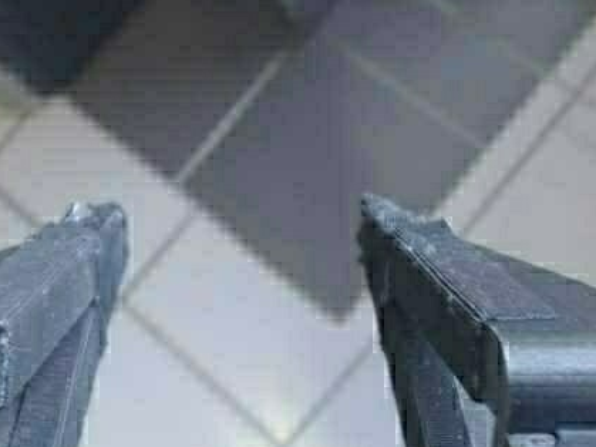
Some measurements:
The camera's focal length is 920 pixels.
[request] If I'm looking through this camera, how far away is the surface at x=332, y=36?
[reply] 126.1 centimeters
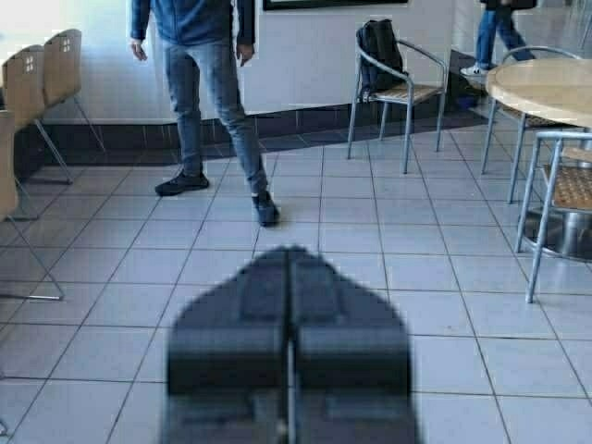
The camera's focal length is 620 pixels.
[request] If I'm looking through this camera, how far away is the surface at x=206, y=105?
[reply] 338.7 centimeters
